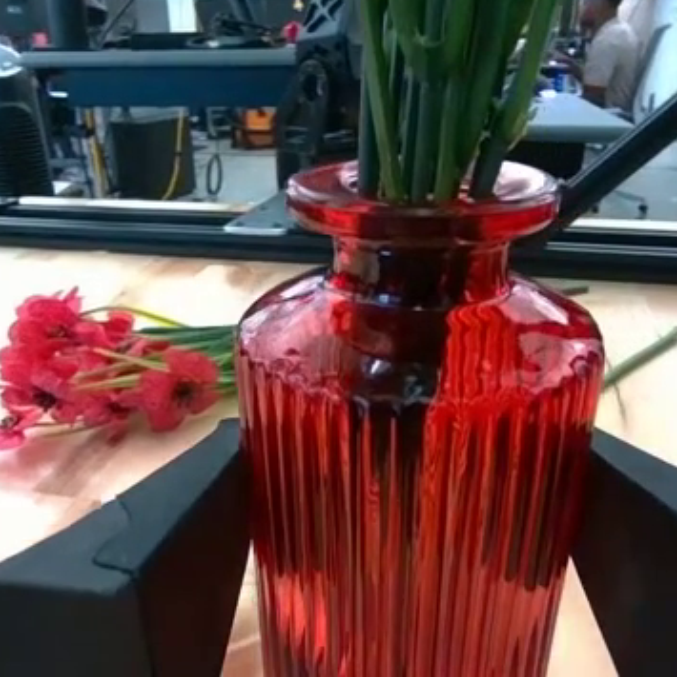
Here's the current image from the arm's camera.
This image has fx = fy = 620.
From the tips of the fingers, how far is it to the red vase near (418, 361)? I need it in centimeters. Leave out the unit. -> 3.7
